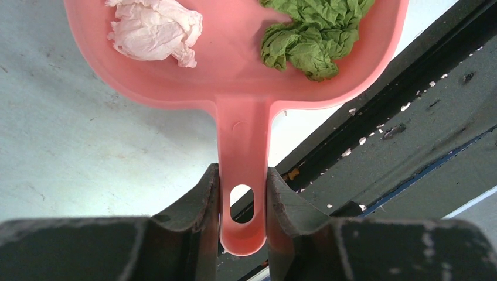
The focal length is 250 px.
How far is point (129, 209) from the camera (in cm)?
18.9
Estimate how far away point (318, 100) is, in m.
0.117
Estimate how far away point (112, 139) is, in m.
0.159
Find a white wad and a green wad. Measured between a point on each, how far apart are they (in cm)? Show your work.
White wad: at (155, 29), depth ≈ 11.5 cm
Green wad: at (313, 35), depth ≈ 12.2 cm
Gap across the image ≈ 7.5 cm
Depth gap = 12.2 - 11.5 = 0.7 cm
Straight-line distance = sqrt(gap across the image^2 + depth gap^2) = sqrt(7.5^2 + 0.7^2) = 7.5 cm
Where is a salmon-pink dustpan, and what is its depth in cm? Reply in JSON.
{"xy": [234, 76], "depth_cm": 13.5}
